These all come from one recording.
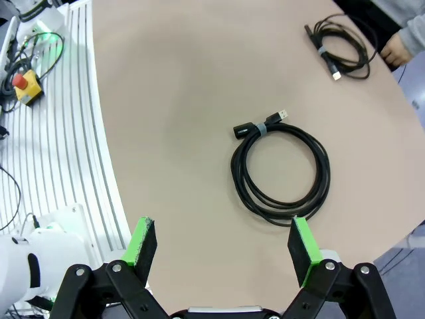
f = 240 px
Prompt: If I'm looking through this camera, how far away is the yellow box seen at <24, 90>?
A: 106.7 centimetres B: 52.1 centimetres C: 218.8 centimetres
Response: B

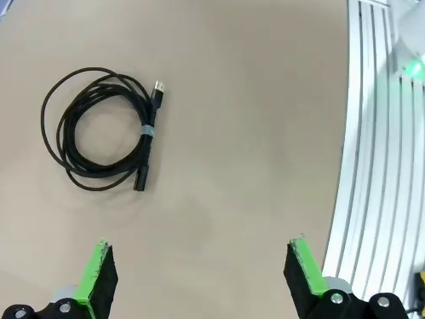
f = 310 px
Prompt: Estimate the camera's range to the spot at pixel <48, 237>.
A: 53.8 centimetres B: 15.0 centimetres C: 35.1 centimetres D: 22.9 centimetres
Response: C

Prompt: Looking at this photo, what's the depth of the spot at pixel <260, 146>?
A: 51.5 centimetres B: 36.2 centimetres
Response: B

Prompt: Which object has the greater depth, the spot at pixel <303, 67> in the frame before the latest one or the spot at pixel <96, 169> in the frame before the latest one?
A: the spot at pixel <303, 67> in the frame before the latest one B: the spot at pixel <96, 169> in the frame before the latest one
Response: B

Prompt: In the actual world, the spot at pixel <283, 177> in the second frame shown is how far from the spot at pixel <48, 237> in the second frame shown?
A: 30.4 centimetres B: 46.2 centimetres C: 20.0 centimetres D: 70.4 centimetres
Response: A

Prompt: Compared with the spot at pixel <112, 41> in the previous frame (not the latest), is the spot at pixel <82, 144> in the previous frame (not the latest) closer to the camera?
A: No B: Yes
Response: A

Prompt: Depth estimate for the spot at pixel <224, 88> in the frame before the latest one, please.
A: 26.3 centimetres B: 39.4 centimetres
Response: B

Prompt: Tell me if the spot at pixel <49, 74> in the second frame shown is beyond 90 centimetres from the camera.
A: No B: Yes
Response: A

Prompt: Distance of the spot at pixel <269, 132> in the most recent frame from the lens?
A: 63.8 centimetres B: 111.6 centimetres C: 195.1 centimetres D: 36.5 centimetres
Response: D

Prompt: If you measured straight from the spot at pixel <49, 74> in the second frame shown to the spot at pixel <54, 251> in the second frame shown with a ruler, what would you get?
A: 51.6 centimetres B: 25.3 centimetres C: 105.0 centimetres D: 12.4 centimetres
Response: B

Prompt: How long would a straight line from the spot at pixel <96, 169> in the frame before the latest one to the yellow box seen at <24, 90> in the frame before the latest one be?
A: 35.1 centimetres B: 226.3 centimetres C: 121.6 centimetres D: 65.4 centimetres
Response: A

